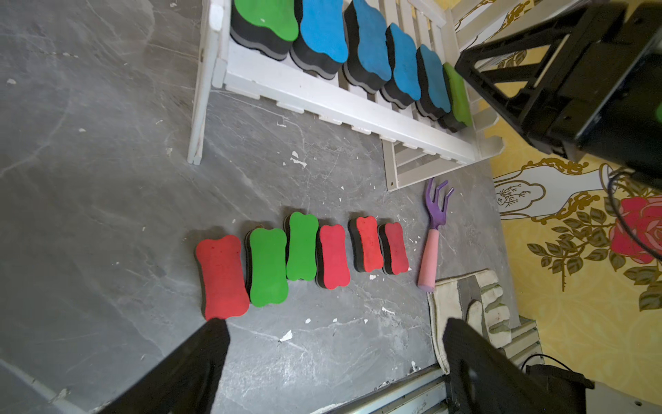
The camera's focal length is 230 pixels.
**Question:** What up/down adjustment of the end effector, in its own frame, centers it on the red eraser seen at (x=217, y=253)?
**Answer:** Move 49 mm down.

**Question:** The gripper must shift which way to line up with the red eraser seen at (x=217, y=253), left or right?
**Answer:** Left, no doubt.

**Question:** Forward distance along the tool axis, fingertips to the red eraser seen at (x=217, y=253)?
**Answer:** Roughly 108 mm.

